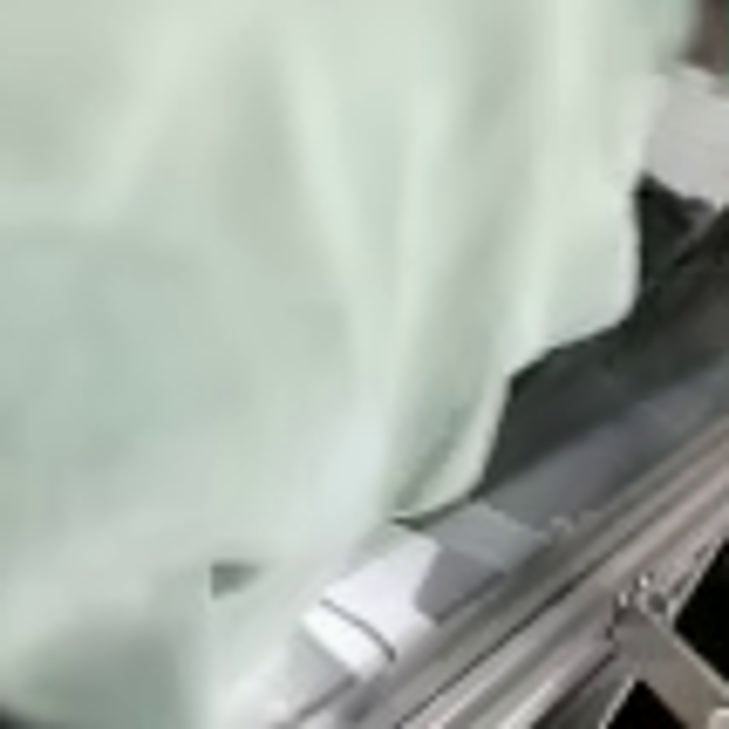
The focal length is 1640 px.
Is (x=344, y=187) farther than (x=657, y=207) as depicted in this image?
No

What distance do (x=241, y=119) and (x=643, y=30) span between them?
0.12m

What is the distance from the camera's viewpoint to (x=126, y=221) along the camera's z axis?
16.2 cm

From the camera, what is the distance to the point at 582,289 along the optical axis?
305 mm

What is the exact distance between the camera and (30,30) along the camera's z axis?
0.14 m

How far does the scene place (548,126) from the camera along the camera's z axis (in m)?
0.25

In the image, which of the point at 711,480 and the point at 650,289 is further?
the point at 711,480

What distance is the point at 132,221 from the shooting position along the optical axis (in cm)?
16.3

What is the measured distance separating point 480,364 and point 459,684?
218 mm

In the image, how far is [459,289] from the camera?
0.25 m

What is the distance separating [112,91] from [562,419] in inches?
12.77

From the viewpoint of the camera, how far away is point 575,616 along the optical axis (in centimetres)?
53.5

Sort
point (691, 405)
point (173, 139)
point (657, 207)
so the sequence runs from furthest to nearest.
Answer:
1. point (691, 405)
2. point (657, 207)
3. point (173, 139)

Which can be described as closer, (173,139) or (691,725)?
(173,139)

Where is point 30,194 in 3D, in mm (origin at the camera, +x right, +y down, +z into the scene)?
(-29, -15, 148)

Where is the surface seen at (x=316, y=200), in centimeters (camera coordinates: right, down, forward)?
(-0.5, -1.9, 19.5)

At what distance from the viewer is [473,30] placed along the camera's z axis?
211 mm

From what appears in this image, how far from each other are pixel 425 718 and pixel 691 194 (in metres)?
0.16

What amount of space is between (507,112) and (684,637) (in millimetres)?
498

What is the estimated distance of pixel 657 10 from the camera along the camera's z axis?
0.27 meters

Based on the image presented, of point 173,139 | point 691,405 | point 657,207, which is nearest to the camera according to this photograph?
point 173,139

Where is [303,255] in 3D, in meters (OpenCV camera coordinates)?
(-0.007, -0.013, 0.198)
